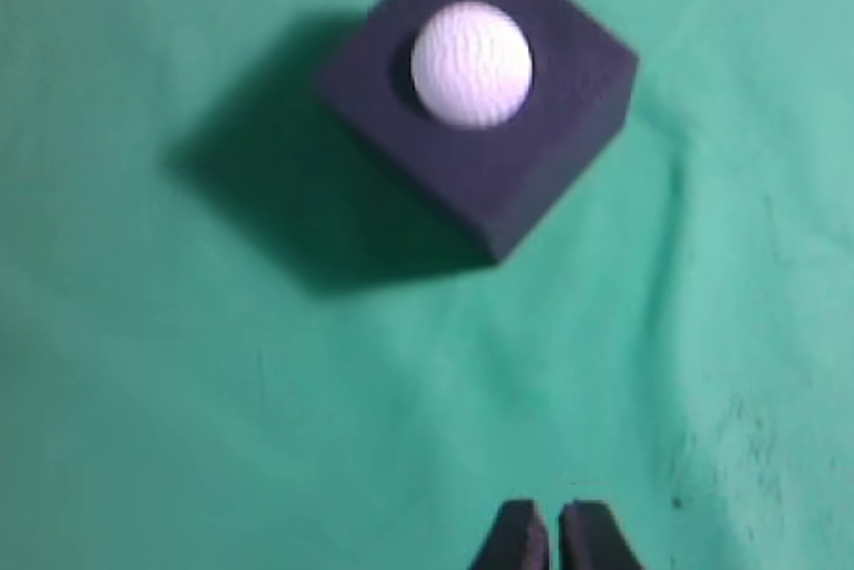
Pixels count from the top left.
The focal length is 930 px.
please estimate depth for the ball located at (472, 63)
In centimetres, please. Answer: It's about 30.2 centimetres away.
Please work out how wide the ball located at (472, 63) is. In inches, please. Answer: My estimate is 1.6 inches.
